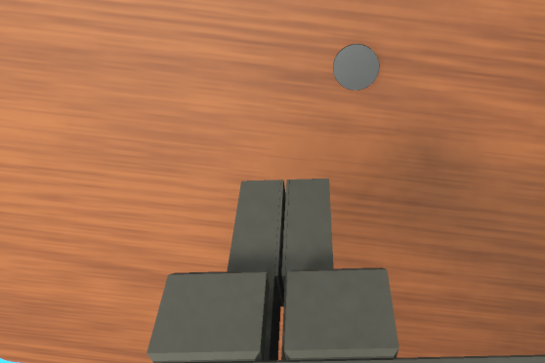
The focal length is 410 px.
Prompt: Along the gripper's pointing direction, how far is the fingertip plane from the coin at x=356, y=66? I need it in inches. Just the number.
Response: 4.0

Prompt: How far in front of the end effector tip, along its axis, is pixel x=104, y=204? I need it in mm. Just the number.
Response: 79

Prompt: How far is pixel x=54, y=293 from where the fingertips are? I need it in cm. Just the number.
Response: 24.0

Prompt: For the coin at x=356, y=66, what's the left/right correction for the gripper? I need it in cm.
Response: 3.0 to the right

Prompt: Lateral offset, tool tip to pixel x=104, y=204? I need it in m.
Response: 0.117 to the left

